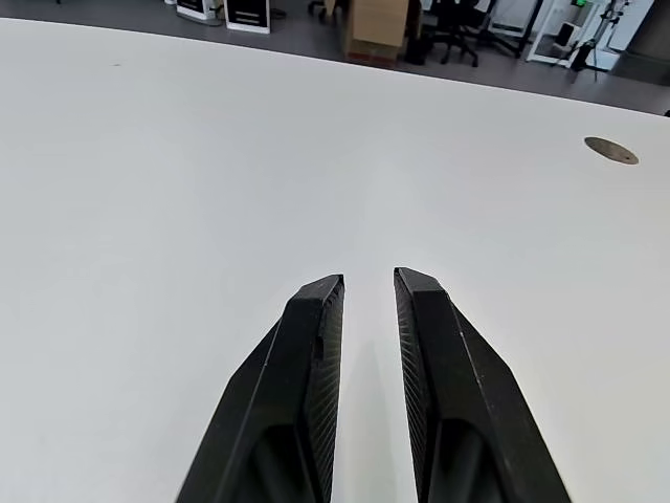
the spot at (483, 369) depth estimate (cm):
6.1
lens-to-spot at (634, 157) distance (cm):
37.0
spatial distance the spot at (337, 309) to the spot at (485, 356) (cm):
3.9
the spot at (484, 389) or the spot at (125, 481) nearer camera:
spot at (484, 389)
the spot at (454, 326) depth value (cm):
6.7
